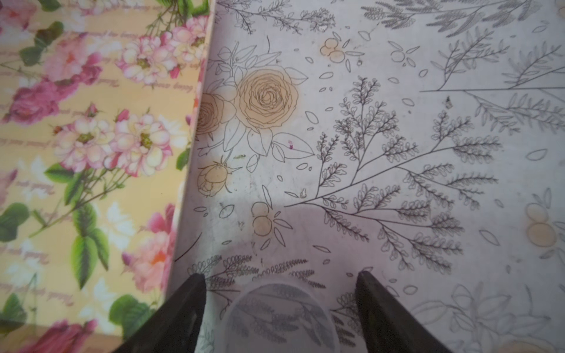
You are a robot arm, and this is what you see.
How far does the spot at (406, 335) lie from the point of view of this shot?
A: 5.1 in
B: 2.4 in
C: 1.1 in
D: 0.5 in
B

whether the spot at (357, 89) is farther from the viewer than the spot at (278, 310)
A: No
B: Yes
B

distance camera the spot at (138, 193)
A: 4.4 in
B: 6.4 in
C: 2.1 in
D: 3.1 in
A

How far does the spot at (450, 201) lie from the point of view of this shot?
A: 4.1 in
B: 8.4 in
A

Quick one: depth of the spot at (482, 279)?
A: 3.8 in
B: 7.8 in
A

